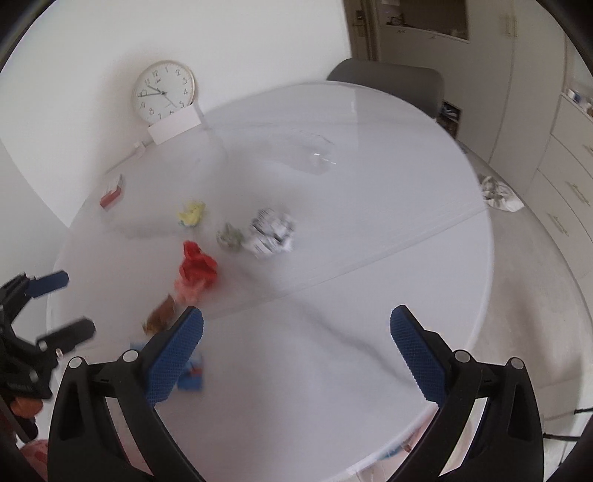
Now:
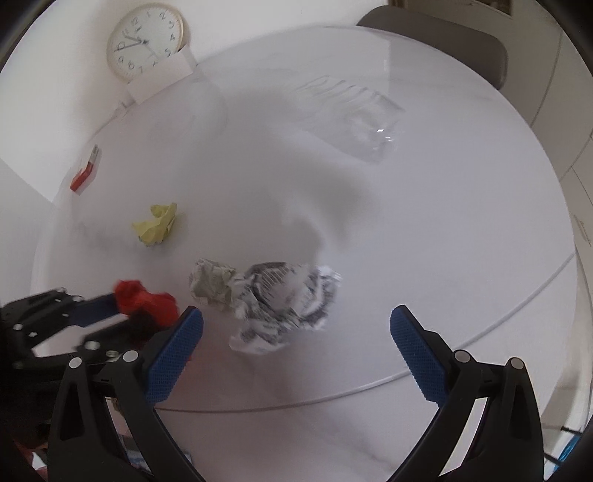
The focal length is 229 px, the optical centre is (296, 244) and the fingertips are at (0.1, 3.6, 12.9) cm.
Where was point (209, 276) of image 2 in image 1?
[229, 230]
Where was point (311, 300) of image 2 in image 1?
[282, 227]
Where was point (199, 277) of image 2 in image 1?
[224, 231]
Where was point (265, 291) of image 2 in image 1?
[261, 222]
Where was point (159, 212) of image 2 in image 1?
[194, 207]
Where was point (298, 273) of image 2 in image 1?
[275, 211]
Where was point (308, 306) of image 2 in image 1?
[282, 230]
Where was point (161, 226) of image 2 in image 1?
[196, 215]
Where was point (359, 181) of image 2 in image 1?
[307, 183]
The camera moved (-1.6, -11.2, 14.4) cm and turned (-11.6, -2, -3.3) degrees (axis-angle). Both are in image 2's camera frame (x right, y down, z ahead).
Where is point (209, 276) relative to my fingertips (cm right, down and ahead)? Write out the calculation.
Same point in image 1: (229, 230)
Lens distortion: small
Corrected for the turn = (229, 230) rotated by (11.6, 2, 3.3) degrees = (238, 179)
Parallax in y = 179 − 276 = -97 px
Pixels from centre = 179 − 244 = -65 px
Depth = (focal length × move down − pixels from centre × move ahead) ÷ parallax = (229 × (-11.2) − (-65) × 14.4) ÷ (-97) = (-2564.8 − (-936)) ÷ (-97) = -1628.8 ÷ (-97) = 16.8 cm
Right of the camera ≈ -6.7 cm
Down from the camera ≈ 2.5 cm
Offset = (right, down, depth) − fingertips = (-6.7, 2.5, 16.8) − (0.1, 3.6, 12.9) = (-6.8, -1.1, 3.9) cm
Between the fingers? no
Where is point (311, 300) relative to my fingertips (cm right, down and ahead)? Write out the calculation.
Same point in image 1: (282, 227)
Lens distortion: small
Corrected for the turn = (282, 227) rotated by (11.6, 2, 3.3) degrees = (292, 178)
Parallax in y = 178 − 300 = -122 px
Pixels from centre = 178 − 244 = -66 px
Depth = (focal length × move down − pixels from centre × move ahead) ÷ parallax = (229 × (-11.2) − (-66) × 14.4) ÷ (-122) = (-2564.8 − (-950.4)) ÷ (-122) = -1614.4 ÷ (-122) = 13.2 cm
Right of the camera = (x − centre x) × depth ÷ focal length = (311 − 296) × 13.2 ÷ 229 = 0.9 cm
Down from the camera = (y − centre y) × depth ÷ focal length = (300 − 244) × 13.2 ÷ 229 = 3.2 cm
Offset = (right, down, depth) − fingertips = (0.9, 3.2, 13.2) − (0.1, 3.6, 12.9) = (0.8, -0.4, 0.3) cm
Between the fingers? yes
